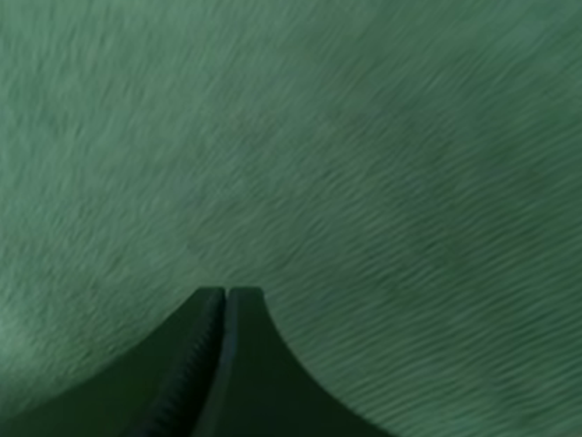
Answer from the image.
* **d(the green towel at [320, 52], the spot at pixel [376, 316]):** 0.070 m
* **3D dist the spot at pixel [369, 279] to the spot at pixel [137, 168]:** 0.070 m
* **distance the spot at pixel [247, 298] to the spot at pixel [284, 386]:** 0.039 m
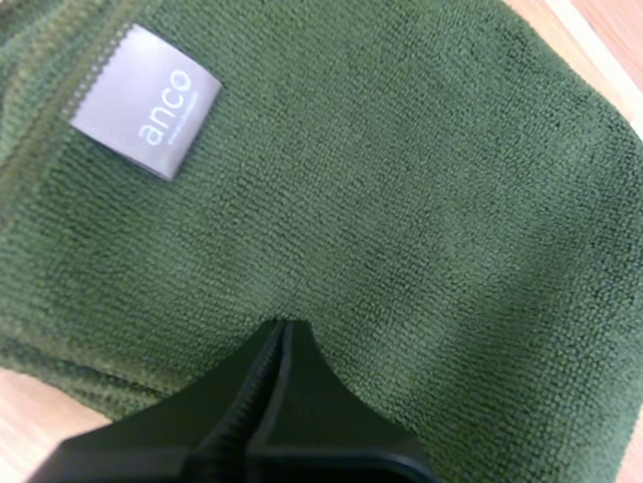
* **d(the grey label at [147, 101], the spot at pixel [96, 115]):** 0.013 m
* **3D dist the spot at pixel [469, 228] to the spot at pixel [315, 109]:** 0.069 m
* **distance the spot at pixel [327, 36] to the spot at pixel [614, 50]:** 0.161 m
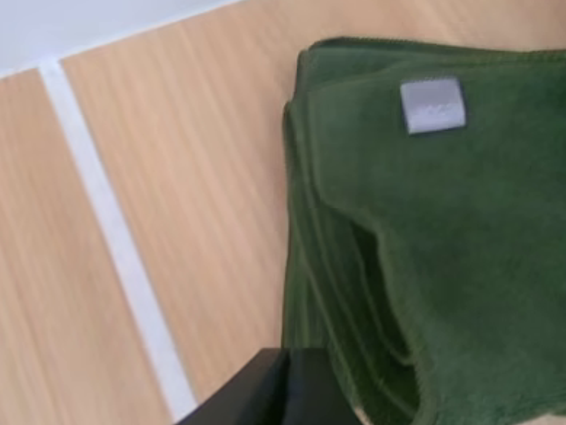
* **d(the spot at pixel [210, 331], the towel at [489, 261]):** 0.139 m
* **3D dist the spot at pixel [207, 106] to the spot at pixel [138, 421]:** 0.162 m
* **distance the spot at pixel [156, 313] to the spot at pixel [176, 175]:** 0.072 m
